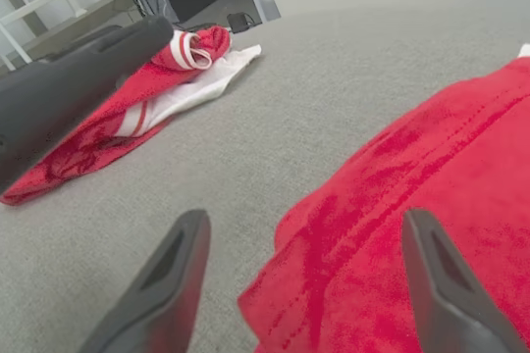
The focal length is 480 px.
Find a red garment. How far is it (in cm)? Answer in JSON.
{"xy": [112, 131], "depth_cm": 36.5}
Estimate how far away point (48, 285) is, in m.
0.275
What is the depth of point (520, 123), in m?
0.141
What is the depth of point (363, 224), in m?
0.128
